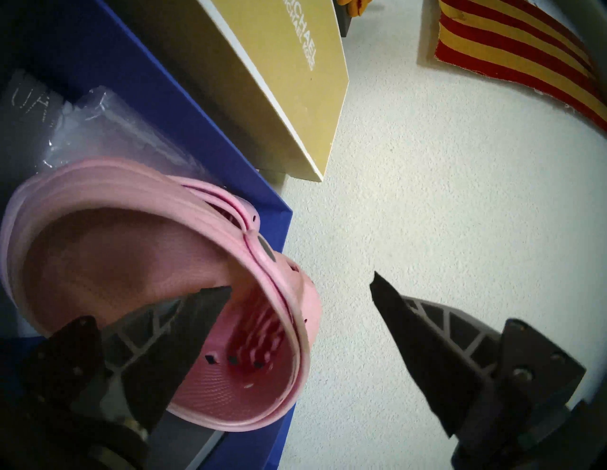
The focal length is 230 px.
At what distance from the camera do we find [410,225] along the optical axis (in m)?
0.306

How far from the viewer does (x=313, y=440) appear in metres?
0.287

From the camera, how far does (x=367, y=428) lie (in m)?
0.274

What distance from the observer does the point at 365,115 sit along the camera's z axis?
0.347 metres

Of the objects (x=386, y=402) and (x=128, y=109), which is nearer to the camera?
(x=128, y=109)

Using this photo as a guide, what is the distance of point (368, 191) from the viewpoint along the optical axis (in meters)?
0.327

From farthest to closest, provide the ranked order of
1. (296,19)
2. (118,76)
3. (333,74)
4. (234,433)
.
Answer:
(333,74) > (234,433) > (296,19) > (118,76)

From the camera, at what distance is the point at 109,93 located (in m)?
0.093

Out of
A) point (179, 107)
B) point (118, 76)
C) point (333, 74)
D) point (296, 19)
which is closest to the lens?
point (118, 76)

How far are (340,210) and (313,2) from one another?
0.788 feet

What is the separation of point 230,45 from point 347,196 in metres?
0.263

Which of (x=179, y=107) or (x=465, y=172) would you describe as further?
(x=465, y=172)

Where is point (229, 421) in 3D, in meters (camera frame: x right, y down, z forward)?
(-0.041, 0.111, 0.118)

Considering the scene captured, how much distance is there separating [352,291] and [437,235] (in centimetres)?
13.7

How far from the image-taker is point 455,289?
279 millimetres

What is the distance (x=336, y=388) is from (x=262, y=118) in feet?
1.091

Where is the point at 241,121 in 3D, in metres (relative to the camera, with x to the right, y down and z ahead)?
(-0.043, -0.080, 0.164)

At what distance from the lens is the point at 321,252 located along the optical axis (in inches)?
12.96

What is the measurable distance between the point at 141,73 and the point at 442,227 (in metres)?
0.339

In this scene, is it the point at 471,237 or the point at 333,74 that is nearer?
the point at 333,74

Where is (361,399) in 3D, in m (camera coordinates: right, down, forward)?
(0.083, 0.228, 0.283)

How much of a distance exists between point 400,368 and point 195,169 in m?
0.330

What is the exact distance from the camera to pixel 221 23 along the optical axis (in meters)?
0.083
